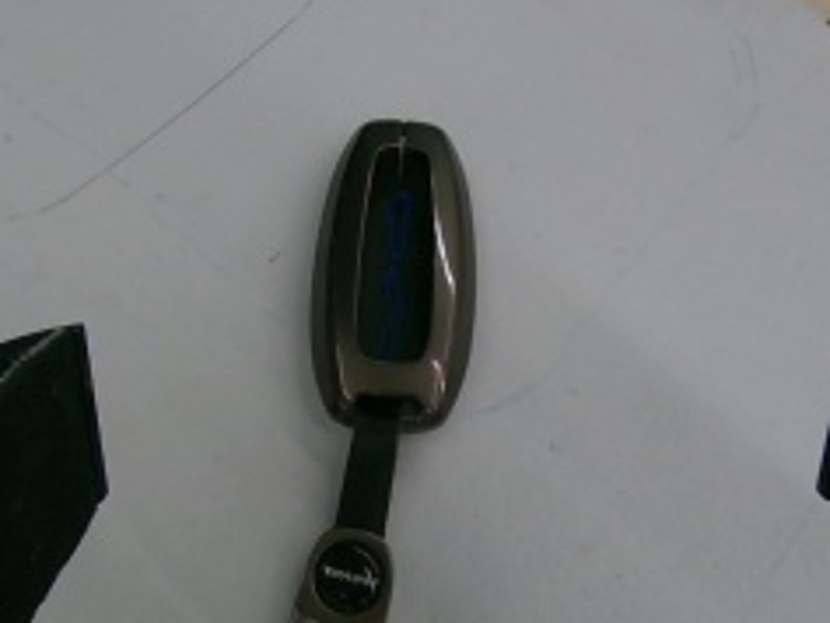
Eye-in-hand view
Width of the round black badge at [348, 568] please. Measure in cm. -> About 1.5 centimetres, judging by the image.
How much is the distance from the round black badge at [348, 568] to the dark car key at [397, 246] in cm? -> ~7.8 centimetres
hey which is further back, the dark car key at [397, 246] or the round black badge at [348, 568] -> The dark car key sits farther back.
